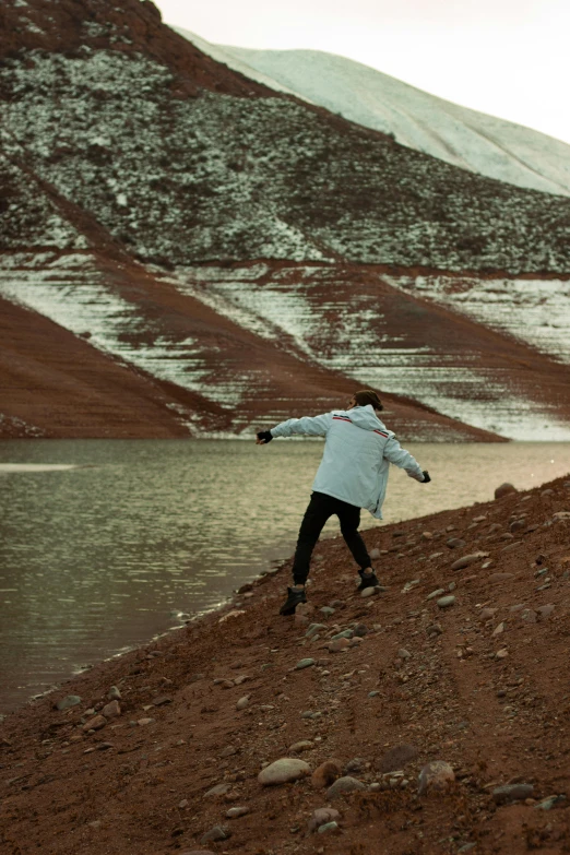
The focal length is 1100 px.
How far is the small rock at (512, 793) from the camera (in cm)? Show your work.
Edge pixels: (491, 796), (533, 789)
Actual size ≈ 18.5 cm
Apparent size = √((533 - 491)² + (796 - 789)²) = 43 px
Depth = focal length · actual size / apparent size = 1100 · 18.5 / 43 = 473.3 cm
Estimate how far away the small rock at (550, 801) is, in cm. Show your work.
Edge pixels: (538, 810), (562, 794)
Actual size ≈ 11.9 cm
Apparent size = √((562 - 538)² + (810 - 794)²) = 29 px
Depth = focal length · actual size / apparent size = 1100 · 11.9 / 29 = 451.4 cm
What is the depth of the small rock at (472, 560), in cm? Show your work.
Edge pixels: (451, 569), (488, 552)
Actual size ≈ 39.3 cm
Apparent size = √((488 - 451)² + (569 - 552)²) = 41 px
Depth = focal length · actual size / apparent size = 1100 · 39.3 / 41 = 1054.4 cm
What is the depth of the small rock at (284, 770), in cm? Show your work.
Edge pixels: (257, 777), (310, 766)
Actual size ≈ 28.1 cm
Apparent size = √((310 - 257)² + (777 - 766)²) = 54 px
Depth = focal length · actual size / apparent size = 1100 · 28.1 / 54 = 572.4 cm
